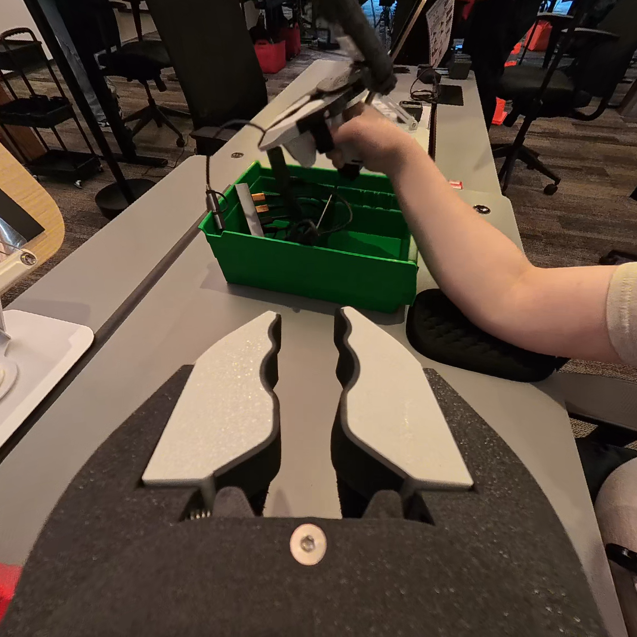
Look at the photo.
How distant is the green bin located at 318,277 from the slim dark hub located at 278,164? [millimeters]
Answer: 161mm.
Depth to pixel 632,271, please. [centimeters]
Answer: 31.3cm.
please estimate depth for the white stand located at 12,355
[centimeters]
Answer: 37.1cm.
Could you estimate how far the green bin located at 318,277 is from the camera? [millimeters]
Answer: 421mm.
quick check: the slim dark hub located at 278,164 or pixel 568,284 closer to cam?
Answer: Pixel 568,284.
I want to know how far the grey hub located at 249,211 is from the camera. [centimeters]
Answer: 47.8cm.
